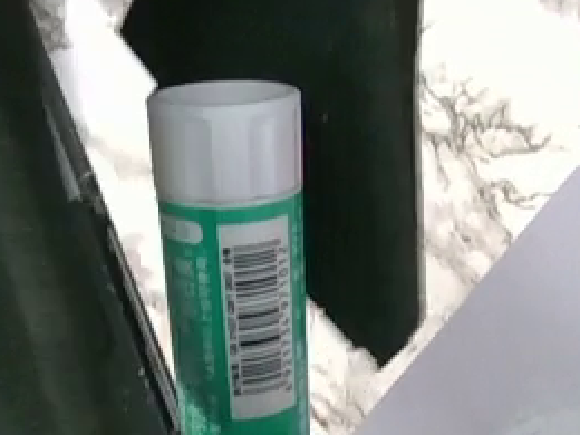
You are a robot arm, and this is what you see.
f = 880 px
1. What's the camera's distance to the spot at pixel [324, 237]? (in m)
0.130
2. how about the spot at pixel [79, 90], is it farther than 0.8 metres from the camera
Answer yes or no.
no
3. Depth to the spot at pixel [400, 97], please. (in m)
0.125
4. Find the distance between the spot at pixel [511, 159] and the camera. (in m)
0.408
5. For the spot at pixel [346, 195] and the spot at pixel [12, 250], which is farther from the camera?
spot at pixel [346, 195]
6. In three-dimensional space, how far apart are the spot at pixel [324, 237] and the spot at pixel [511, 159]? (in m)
0.296
